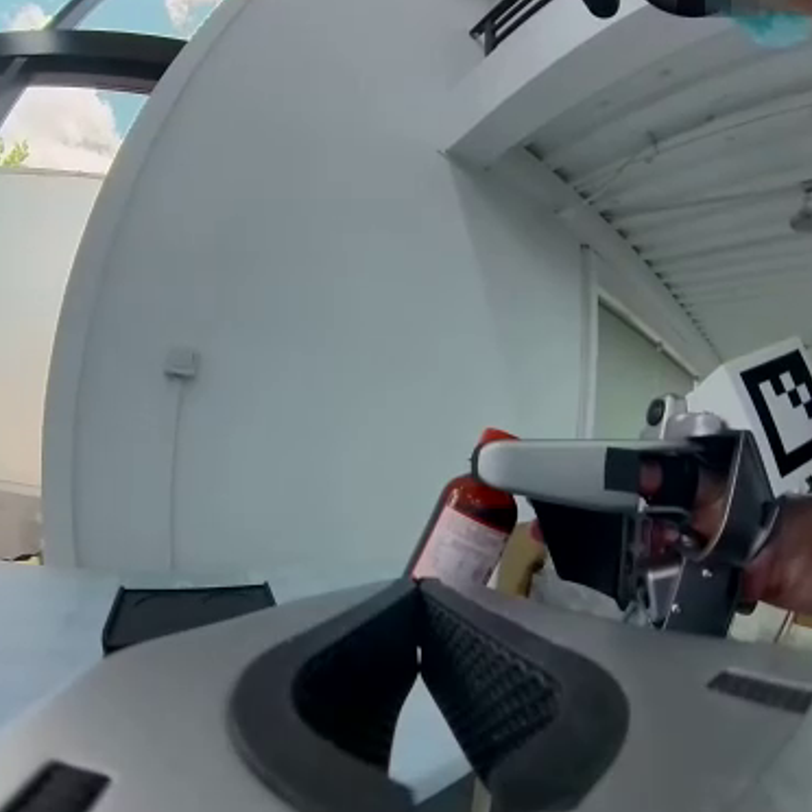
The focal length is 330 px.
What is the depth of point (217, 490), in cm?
87.6
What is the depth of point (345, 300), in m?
1.06
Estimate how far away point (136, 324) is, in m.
0.74
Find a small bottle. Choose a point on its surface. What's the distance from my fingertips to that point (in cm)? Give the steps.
Where the fingertips would meet: at (430, 573), depth ≈ 11.0 cm
Small bottle: at (470, 529), depth ≈ 16.6 cm
Forward = object depth - fingertip depth = 16.6 - 11.0 = 5.6 cm
Right of the fingertips ≈ 2.5 cm
Down from the fingertips ≈ 0.3 cm
Total distance = √(forward² + right² + down²) = √(5.6² + 2.5² + 0.3²) = 6.1 cm
